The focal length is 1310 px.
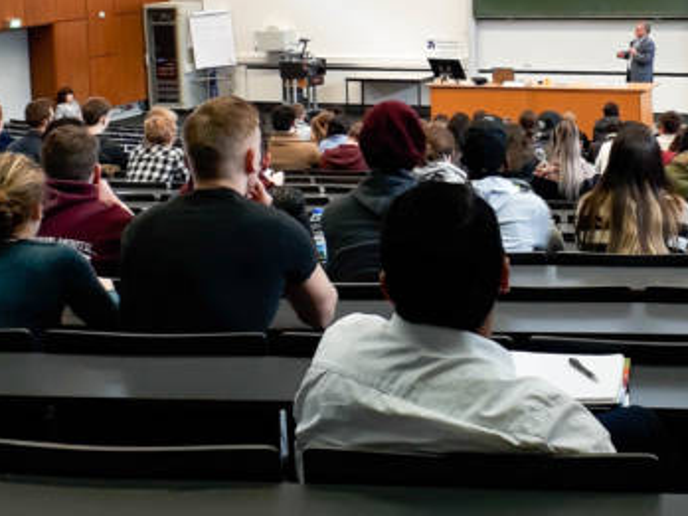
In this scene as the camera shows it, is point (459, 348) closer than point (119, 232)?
Yes

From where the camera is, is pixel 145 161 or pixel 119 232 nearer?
pixel 119 232

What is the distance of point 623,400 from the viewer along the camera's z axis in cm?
239

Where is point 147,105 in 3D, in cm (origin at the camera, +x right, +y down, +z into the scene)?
(-272, -211, 1837)

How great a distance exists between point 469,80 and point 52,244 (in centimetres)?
1219

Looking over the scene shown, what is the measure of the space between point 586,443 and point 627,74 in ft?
44.1

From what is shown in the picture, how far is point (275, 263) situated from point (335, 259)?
125 cm

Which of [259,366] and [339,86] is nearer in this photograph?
[259,366]

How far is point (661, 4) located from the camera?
1552 centimetres

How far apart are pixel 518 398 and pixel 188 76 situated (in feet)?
53.3

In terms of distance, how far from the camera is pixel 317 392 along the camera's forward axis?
2196 millimetres

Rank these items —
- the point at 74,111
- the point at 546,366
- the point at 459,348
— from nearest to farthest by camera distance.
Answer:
1. the point at 459,348
2. the point at 546,366
3. the point at 74,111

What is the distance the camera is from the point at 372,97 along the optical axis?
17.5 m

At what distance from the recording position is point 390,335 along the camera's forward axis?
2166 millimetres

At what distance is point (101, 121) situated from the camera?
888 centimetres

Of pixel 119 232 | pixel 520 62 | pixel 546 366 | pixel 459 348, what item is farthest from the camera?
pixel 520 62

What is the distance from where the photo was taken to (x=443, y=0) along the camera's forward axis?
55.2ft

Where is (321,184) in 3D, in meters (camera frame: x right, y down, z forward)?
(-0.13, -0.43, 7.69)

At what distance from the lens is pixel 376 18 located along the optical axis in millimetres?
17264

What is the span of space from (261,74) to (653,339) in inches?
606

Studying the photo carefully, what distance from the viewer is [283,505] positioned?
6.65 ft

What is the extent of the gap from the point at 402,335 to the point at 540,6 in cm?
1458

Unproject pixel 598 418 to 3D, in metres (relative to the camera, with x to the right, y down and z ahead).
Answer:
(0.45, 0.28, 2.28)
